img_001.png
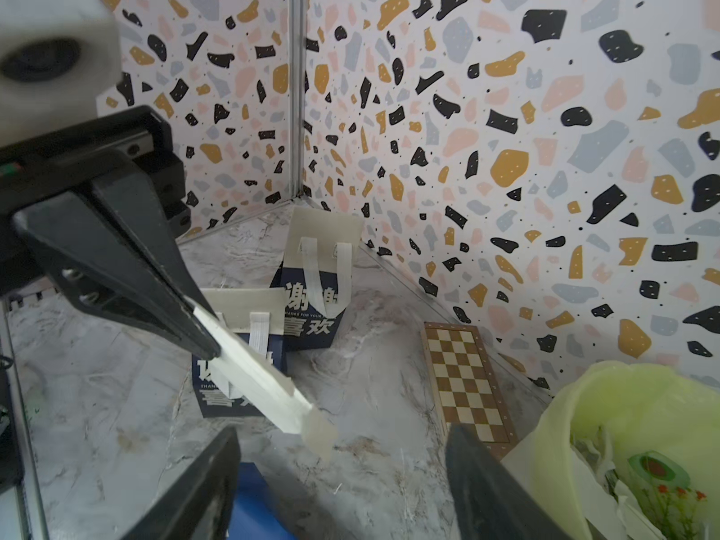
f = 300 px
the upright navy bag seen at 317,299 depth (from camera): 50.7 cm
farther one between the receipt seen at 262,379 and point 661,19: point 661,19
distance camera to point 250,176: 87.1 cm
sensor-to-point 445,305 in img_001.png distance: 75.8 cm
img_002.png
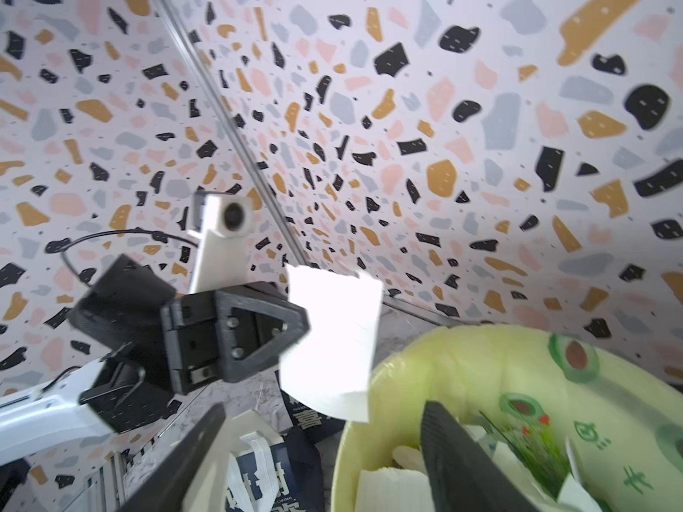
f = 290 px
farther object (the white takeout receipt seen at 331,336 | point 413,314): point 413,314
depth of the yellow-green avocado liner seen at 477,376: 32.2 cm
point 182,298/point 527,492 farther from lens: point 527,492
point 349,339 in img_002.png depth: 16.0 cm
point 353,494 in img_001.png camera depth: 44.9 cm
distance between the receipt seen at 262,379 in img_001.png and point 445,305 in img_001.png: 68.7 cm
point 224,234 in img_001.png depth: 78.8 cm
